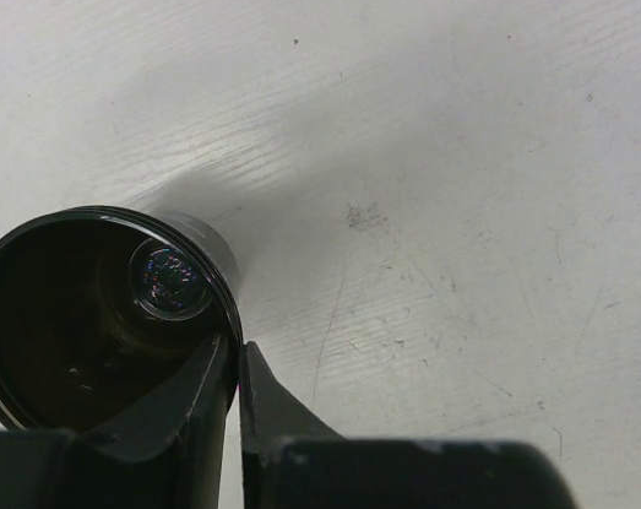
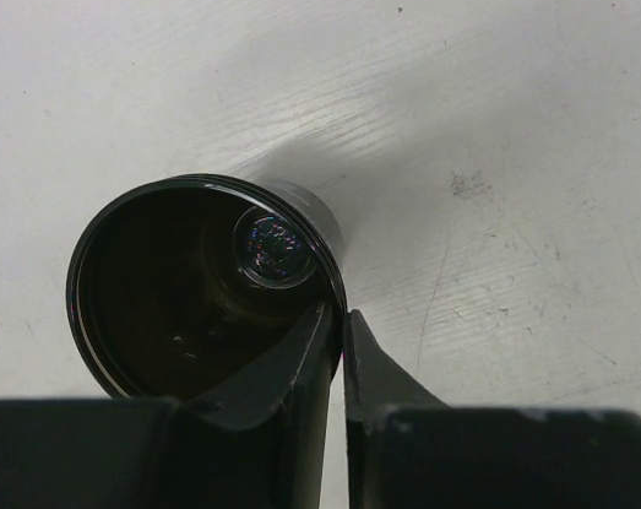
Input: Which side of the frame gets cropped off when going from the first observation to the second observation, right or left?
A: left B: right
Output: B: right
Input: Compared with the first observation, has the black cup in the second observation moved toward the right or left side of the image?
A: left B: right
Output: B: right
